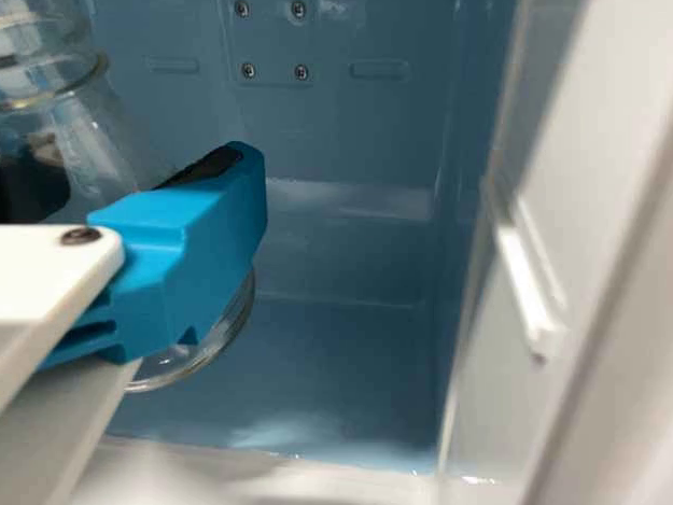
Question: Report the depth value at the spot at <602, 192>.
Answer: roughly 6.9 cm

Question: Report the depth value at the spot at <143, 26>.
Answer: roughly 25.5 cm

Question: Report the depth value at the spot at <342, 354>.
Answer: roughly 29.3 cm

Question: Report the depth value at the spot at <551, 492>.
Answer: roughly 9.4 cm

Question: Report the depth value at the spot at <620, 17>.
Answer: roughly 6.7 cm

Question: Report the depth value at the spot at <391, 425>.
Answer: roughly 24.9 cm

